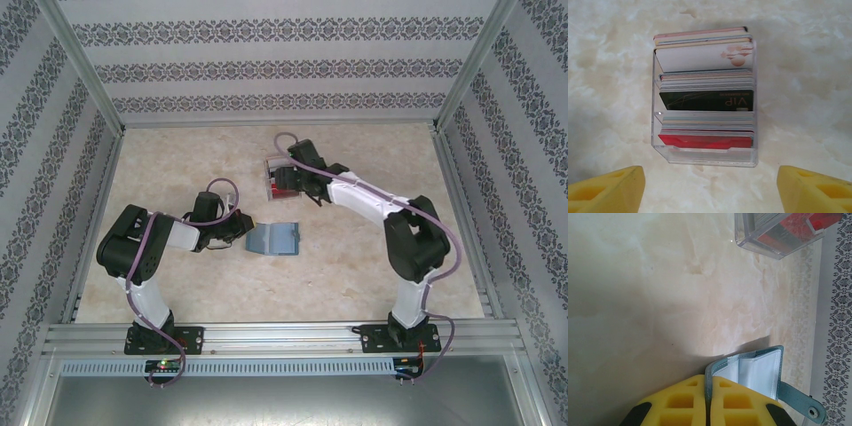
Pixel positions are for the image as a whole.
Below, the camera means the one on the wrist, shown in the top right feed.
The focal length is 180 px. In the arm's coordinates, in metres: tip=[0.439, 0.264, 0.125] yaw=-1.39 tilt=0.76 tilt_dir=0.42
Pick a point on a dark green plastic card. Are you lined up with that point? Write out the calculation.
Dark green plastic card: pixel (705, 101)
Going straight down, the gripper lands at: (731, 166)
Error right in the picture ~ -0.016 m
Error up in the picture ~ 0.059 m
Picture right, in the arm's axes = (cos(yaw), sin(yaw)) = (cos(-1.39), sin(-1.39)) = (0.180, -0.984)
Picture up, in the arm's axes = (-sin(yaw), cos(yaw)) = (0.984, 0.180)
Move = error right * picture right + error up * picture up = -0.016 * (0.180, -0.984) + 0.059 * (0.984, 0.180) = (0.055, 0.026) m
Goal = tip + move = (0.439, 0.264) + (0.055, 0.026) = (0.494, 0.290) m
Distance to move = sqrt(0.055**2 + 0.026**2) = 0.061 m
Lined up (within 0.02 m)? 0.061 >= 0.02, so no
